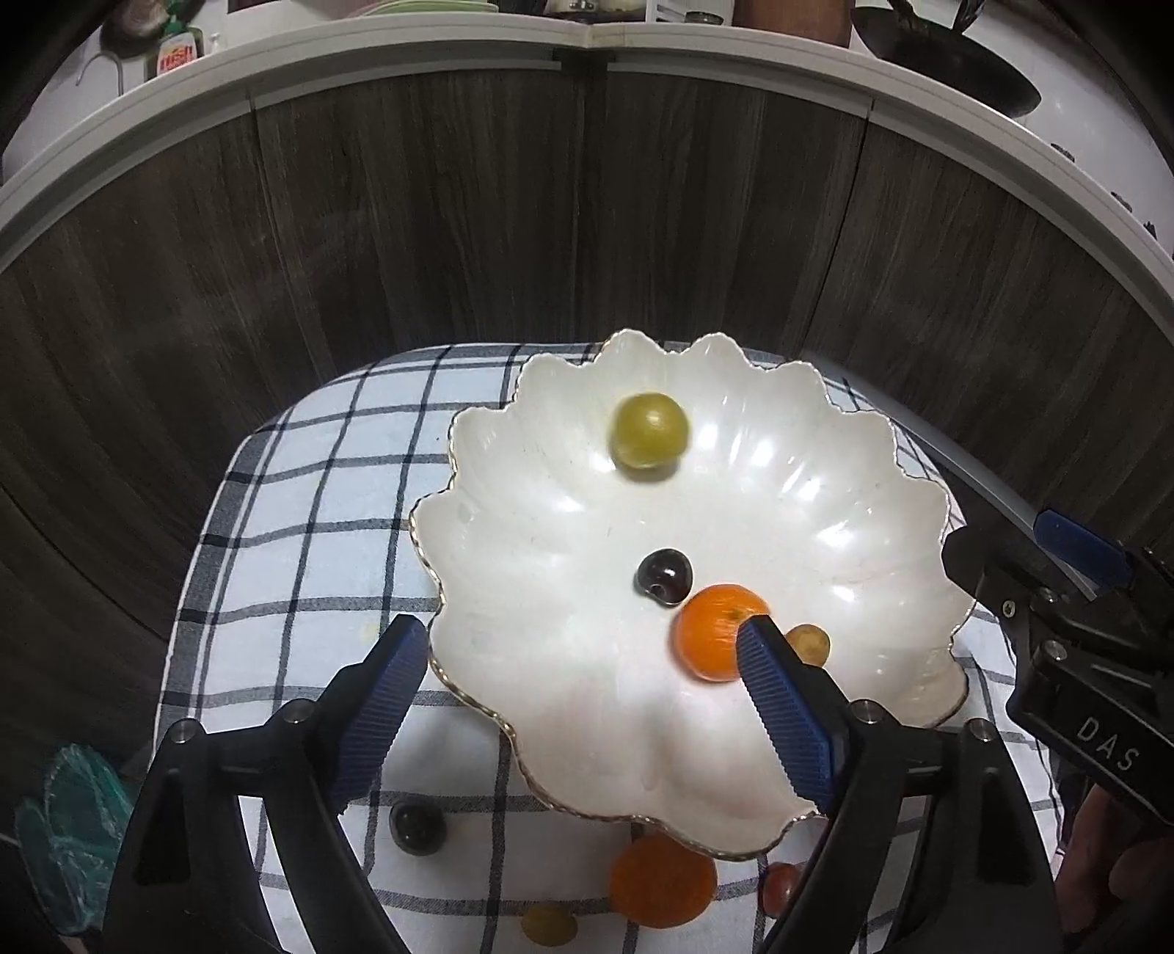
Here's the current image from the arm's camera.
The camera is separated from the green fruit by 0.244 meters.
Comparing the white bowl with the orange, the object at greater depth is the white bowl.
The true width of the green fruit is 0.046 meters.
